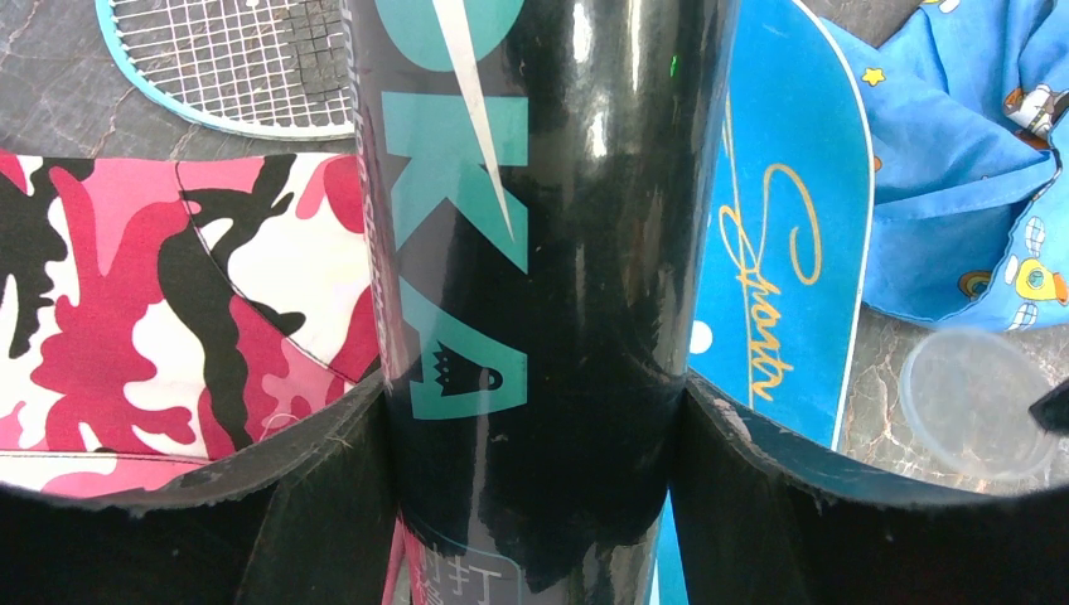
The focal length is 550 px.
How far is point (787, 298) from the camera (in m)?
0.297
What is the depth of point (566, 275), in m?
0.082
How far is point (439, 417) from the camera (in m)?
0.098
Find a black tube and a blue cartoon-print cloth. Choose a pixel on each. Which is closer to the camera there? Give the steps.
Black tube: at (536, 264), depth ≈ 8.1 cm
Blue cartoon-print cloth: at (963, 82), depth ≈ 33.8 cm
Depths: 8.1 < 33.8
Closer to the camera: black tube
